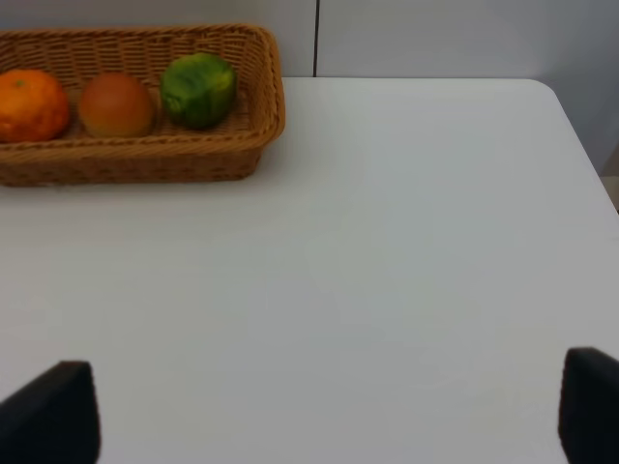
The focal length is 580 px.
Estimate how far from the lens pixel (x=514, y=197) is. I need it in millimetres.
529mm
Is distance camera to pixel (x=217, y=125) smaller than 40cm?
no
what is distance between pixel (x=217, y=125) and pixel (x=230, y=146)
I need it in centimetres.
9.3cm
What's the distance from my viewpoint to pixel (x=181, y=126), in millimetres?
552mm
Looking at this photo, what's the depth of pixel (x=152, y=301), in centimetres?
44.5cm
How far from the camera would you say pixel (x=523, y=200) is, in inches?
20.8in
